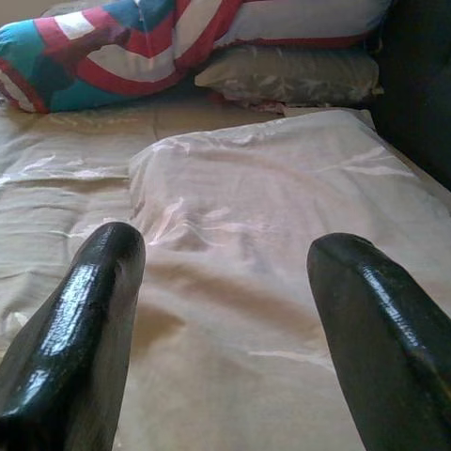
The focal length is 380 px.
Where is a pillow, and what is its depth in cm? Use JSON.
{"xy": [302, 77], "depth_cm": 82.0}
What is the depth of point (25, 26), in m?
0.782
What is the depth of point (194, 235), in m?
0.395
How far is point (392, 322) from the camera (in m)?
0.066
